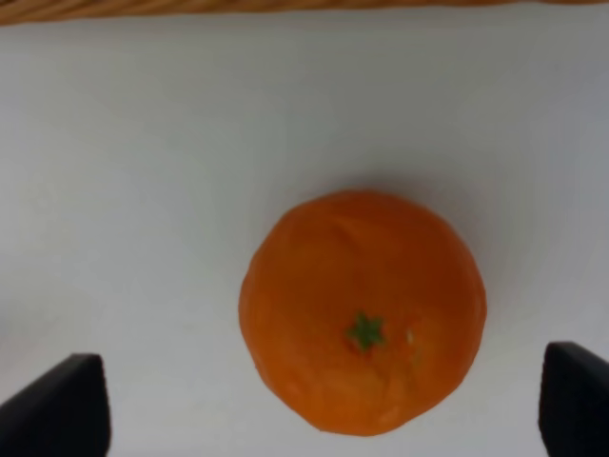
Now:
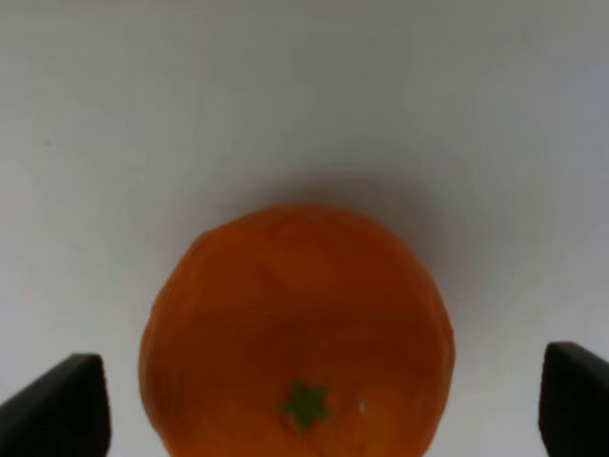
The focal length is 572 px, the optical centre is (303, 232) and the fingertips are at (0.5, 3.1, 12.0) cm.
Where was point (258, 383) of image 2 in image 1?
[328, 314]
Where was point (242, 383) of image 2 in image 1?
[316, 313]
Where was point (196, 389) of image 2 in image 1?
[280, 316]
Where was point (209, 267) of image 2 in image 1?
[294, 228]
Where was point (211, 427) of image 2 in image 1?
[290, 346]
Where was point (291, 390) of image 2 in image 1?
[355, 321]
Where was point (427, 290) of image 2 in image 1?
[466, 257]
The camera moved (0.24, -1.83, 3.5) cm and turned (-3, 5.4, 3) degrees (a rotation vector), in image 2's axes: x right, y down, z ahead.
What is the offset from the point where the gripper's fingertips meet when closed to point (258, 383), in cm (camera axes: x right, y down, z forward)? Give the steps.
In image 1: (328, 314)
Lens distortion: small
Without the rotation = (328, 314) rotated by (3, -5.4, -3) degrees = (278, 284)
Disparity in y = 284 - 383 = -99 px
Pixels from centre = 284 - 232 = 52 px
Depth = (focal length * move down - pixels from centre * move ahead) / disparity = (572 * (-1.83) - 52 * 3.5) / (-99) = (-1046.76 - 182) / (-99) = -1228.76 / (-99) = 12.4 cm
Right of the camera = (x - centre x) * depth / focal length = (258 - 303) * 12.4 / 572 = -1.0 cm
Down from the camera = (y - centre y) * depth / focal length = (383 - 232) * 12.4 / 572 = 3.3 cm
From the fingertips = (right, down, depth) - fingertips = (-1.0, 3.3, 12.4) - (0.5, 3.1, 12.0) = (-1.5, 0.2, 0.4) cm
Between the fingers? yes
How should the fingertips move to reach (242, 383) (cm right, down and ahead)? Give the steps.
In image 1: (316, 313)
Lens distortion: small
Without the rotation = (316, 313) rotated by (3, -5.4, -3) degrees = (266, 283)
Disparity in y = 283 - 383 = -100 px
Pixels from centre = 283 - 232 = 51 px
Depth = (focal length * move down - pixels from centre * move ahead) / disparity = (572 * (-1.83) - 51 * 3.5) / (-100) = (-1046.76 - 178.5) / (-100) = -1225.26 / (-100) = 12.3 cm
Right of the camera = (x - centre x) * depth / focal length = (242 - 303) * 12.3 / 572 = -1.3 cm
Down from the camera = (y - centre y) * depth / focal length = (383 - 232) * 12.3 / 572 = 3.2 cm
From the fingertips = (right, down, depth) - fingertips = (-1.3, 3.2, 12.3) - (0.5, 3.1, 12.0) = (-1.8, 0.1, 0.3) cm
Between the fingers? yes
